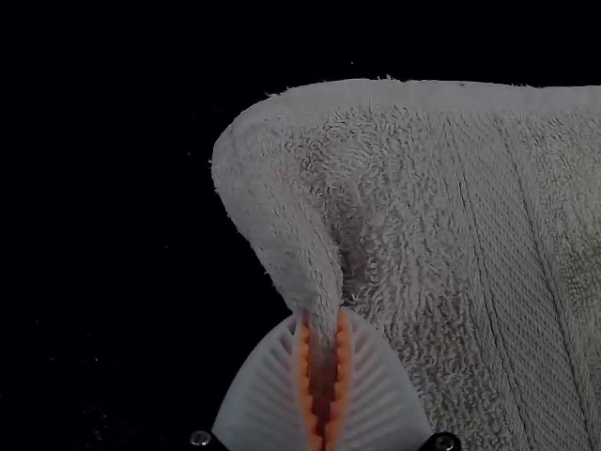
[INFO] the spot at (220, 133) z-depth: 13 cm
